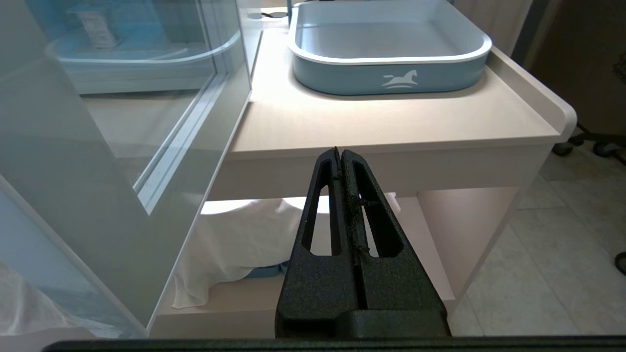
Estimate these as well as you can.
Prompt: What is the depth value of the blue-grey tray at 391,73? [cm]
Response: About 49.3 cm from the camera.

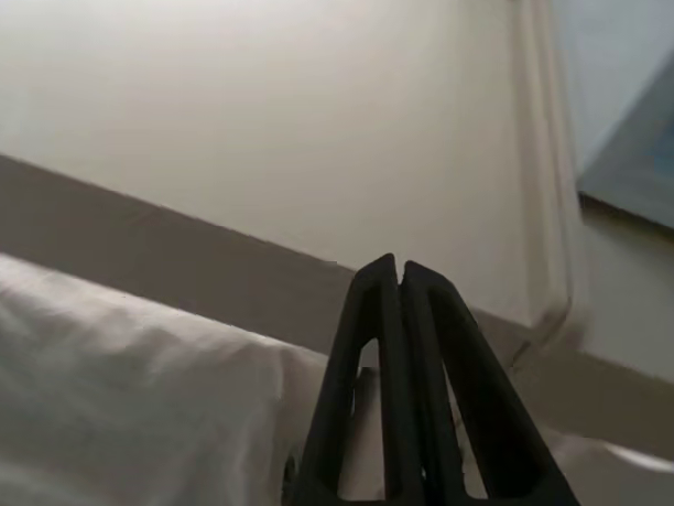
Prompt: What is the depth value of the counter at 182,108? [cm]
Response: About 51.1 cm from the camera.

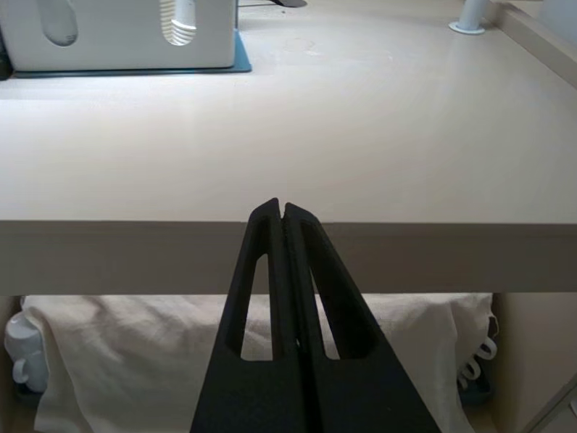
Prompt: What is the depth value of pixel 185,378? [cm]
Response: About 72.0 cm from the camera.

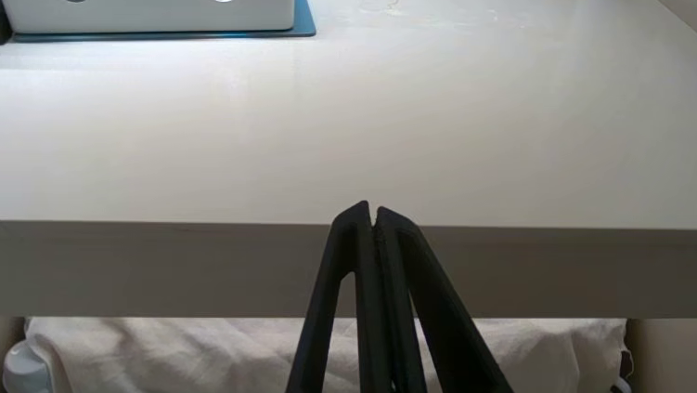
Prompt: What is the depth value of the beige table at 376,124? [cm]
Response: About 50.6 cm from the camera.

